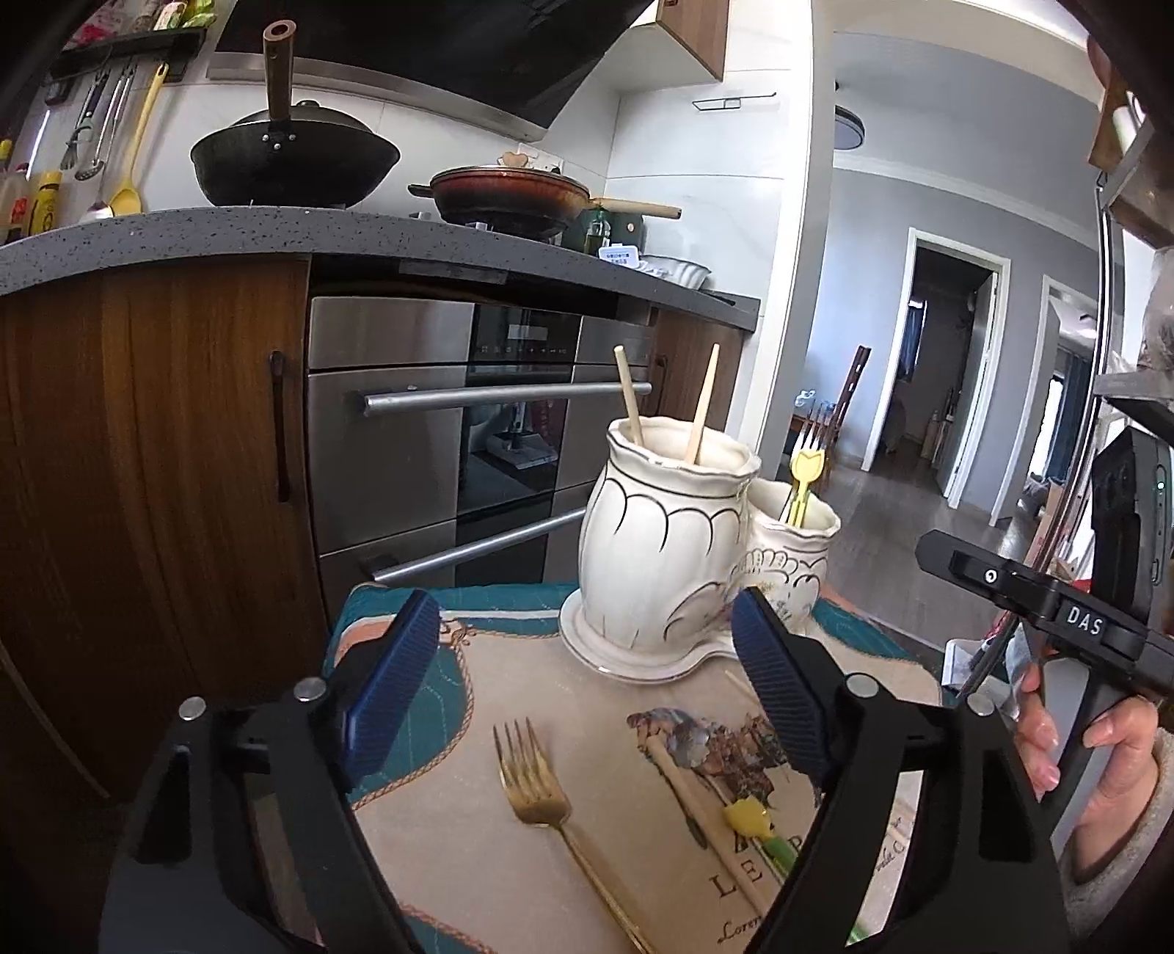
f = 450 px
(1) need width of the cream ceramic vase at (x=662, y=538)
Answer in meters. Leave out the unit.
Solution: 0.087
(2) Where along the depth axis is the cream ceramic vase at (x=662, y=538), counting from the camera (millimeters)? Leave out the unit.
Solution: 218
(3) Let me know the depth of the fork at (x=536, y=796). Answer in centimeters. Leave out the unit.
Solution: 18.3
